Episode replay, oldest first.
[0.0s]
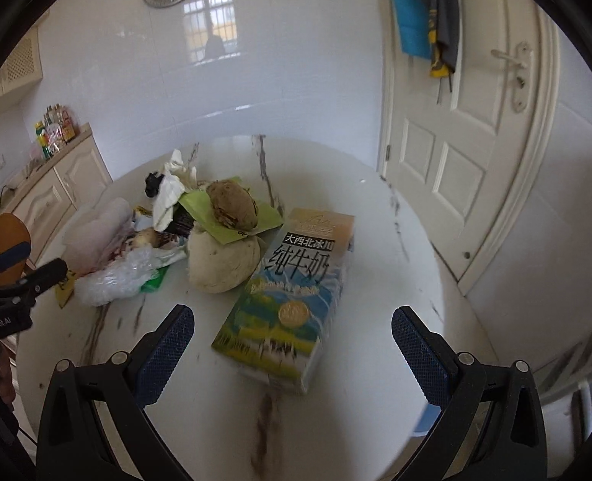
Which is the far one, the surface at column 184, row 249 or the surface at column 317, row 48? The surface at column 317, row 48 lies farther out.
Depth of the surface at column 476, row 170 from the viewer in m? 0.670 metres, roughly.
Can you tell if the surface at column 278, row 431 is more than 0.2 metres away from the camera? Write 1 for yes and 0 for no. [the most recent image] 0
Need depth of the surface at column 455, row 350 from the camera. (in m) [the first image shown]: 0.695 metres from the camera.
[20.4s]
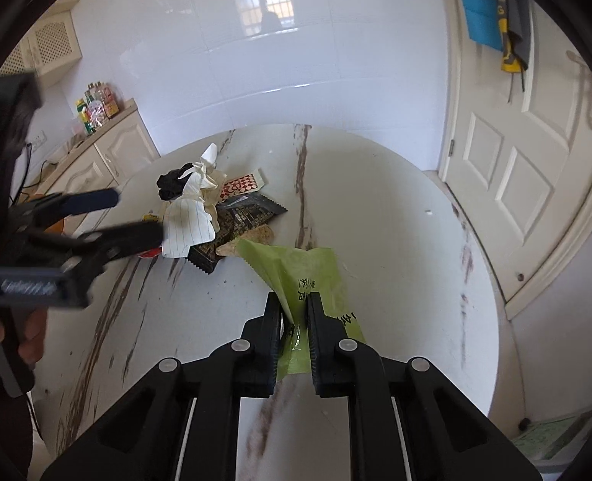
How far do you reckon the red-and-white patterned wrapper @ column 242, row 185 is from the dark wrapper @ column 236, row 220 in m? Best guess: 0.060 metres.
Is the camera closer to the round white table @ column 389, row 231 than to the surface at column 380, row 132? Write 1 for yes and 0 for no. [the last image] 1
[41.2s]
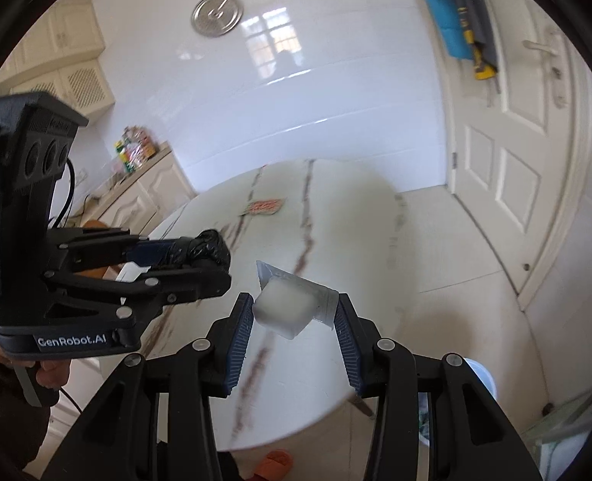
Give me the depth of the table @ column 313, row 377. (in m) Estimated at 0.159 metres.
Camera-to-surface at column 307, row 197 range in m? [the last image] Close to 0.367 metres.
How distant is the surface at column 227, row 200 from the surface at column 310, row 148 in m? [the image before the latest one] About 0.123 metres apart.
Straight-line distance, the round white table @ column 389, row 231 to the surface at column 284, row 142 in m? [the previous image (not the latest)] Around 0.191 metres, point to point.
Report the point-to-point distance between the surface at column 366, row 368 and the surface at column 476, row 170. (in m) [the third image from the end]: Best guess: 0.906 metres.
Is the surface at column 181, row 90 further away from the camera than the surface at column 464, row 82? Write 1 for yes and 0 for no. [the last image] 1
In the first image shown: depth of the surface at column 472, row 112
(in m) 0.580 metres from the camera.
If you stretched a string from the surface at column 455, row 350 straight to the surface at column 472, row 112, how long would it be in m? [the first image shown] The distance is about 0.902 metres.
